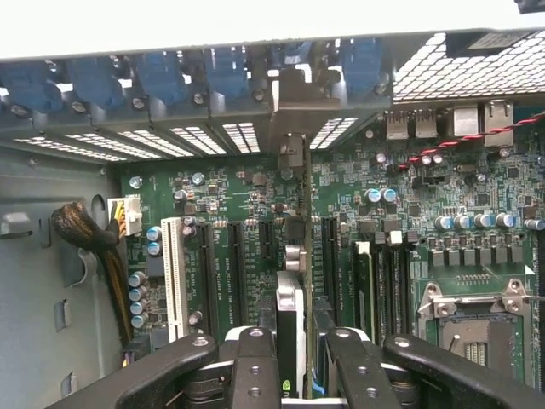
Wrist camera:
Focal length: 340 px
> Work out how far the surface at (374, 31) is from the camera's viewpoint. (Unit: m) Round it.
0.07 m.
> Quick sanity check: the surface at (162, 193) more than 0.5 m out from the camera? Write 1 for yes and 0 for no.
0
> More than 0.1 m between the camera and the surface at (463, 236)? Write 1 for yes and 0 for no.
1
